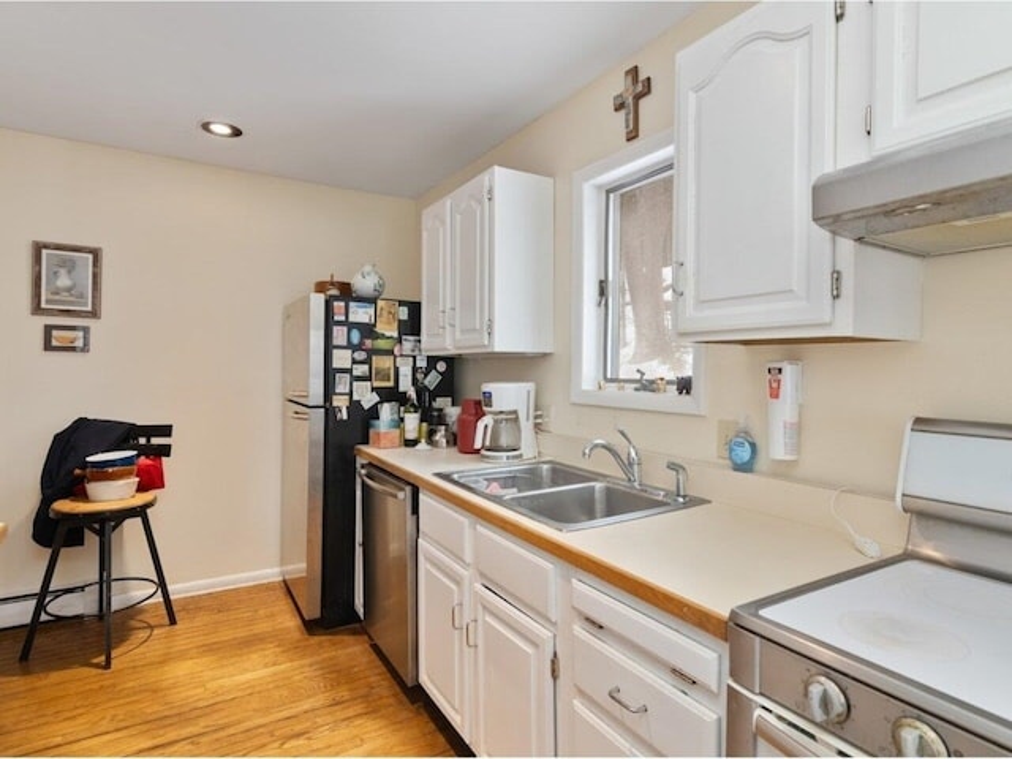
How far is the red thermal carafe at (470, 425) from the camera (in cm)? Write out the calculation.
Endpoints: (473, 398), (465, 454)
Actual span: about 26.4 cm
Span in the image = sqrt((473 - 465)^2 + (454 - 398)^2) = 57 px
Focal length: about 560 px
Distance = focal length * actual span / span in the image = 560 * 26.4 / 57 = 259.4 cm
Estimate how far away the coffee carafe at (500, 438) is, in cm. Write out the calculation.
Endpoints: (498, 411), (498, 458)
Actual span: about 20.0 cm
Span in the image = 458 - 411 = 47 px
Distance = focal length * actual span / span in the image = 560 * 20.0 / 47 = 238.3 cm
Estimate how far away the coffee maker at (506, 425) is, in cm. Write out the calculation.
Endpoints: (506, 382), (506, 459)
Actual span: about 32.4 cm
Span in the image = 459 - 382 = 77 px
Distance = focal length * actual span / span in the image = 560 * 32.4 / 77 = 235.6 cm
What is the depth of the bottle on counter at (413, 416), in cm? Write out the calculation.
Endpoints: (412, 385), (412, 446)
Actual span: about 30.2 cm
Span in the image = 446 - 385 = 61 px
Distance = focal length * actual span / span in the image = 560 * 30.2 / 61 = 277.2 cm
